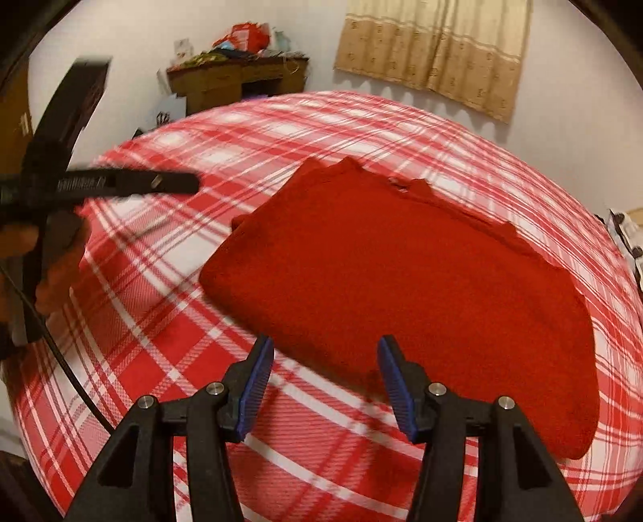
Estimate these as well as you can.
Check whether the distance from the camera to the spot at (125, 281) is below 4 inches. Answer yes or no.
no
Check whether the distance from the camera to the spot at (387, 449) is below 6.5 inches. Answer yes or no.
yes
Check whether the distance from the camera to the spot at (446, 334) is below 10 inches. Answer yes or no.
yes
Check whether the distance from the camera to the spot at (135, 415) is below 4 inches. Answer yes or no.
yes
Check whether the distance from the camera to the spot at (502, 271) is below 12 inches. Answer yes or no.
yes
